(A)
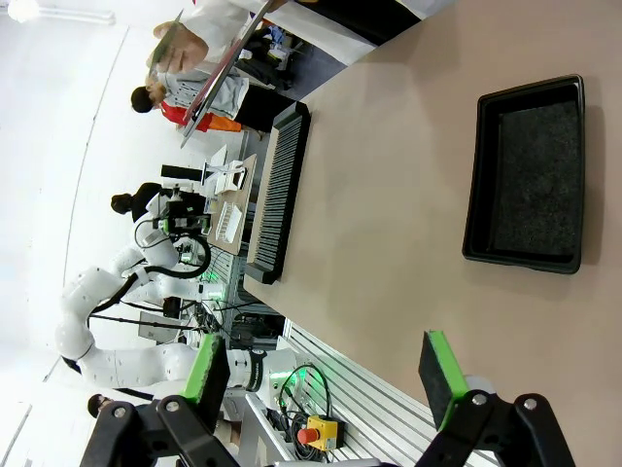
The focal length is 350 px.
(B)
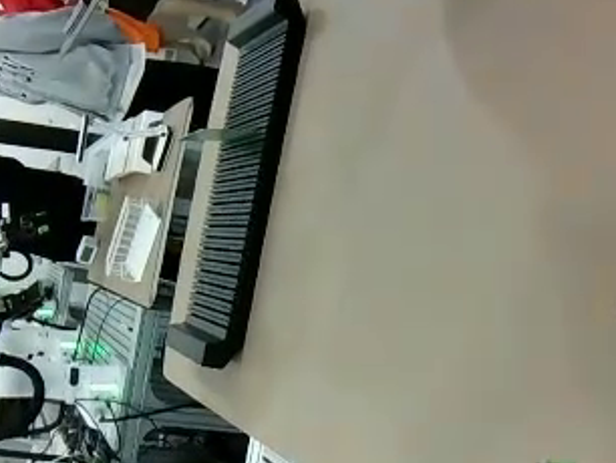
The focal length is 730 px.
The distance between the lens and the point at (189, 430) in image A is 0.088 meters.
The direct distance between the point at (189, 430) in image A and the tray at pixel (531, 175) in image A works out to 0.358 meters.
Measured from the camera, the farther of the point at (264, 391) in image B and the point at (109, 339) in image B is the point at (109, 339) in image B.
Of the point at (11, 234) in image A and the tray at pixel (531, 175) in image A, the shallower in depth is the tray at pixel (531, 175) in image A.
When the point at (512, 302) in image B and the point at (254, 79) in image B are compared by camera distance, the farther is the point at (254, 79) in image B.
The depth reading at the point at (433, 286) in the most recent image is 0.552 meters.
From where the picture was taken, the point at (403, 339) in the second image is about 0.573 meters away.
